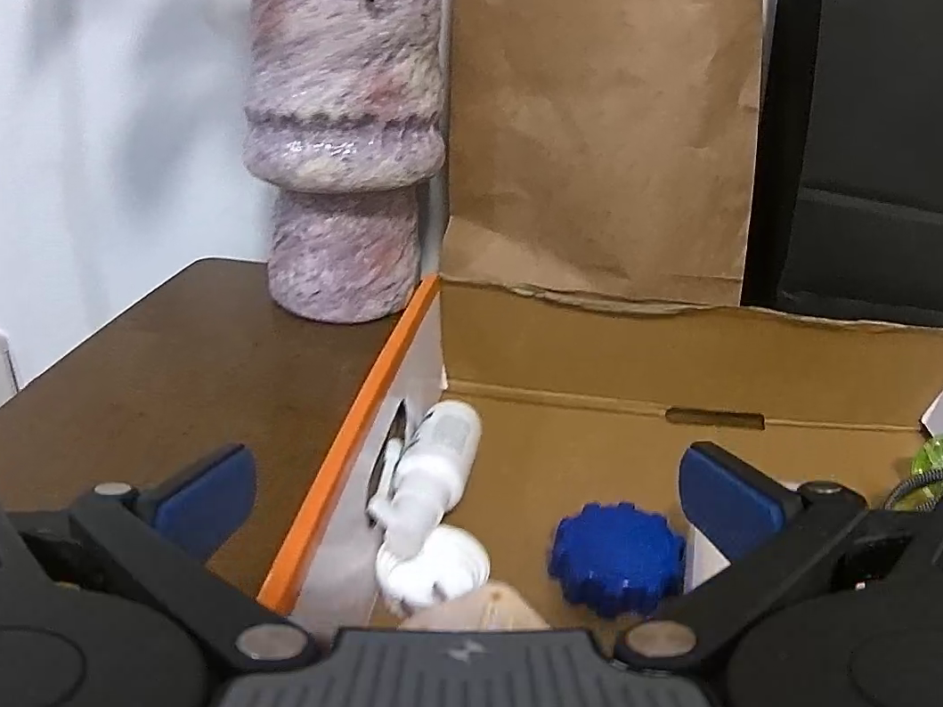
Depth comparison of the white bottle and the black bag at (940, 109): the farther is the black bag.
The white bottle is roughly 0.03 m across.
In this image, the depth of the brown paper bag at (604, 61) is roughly 0.39 m.
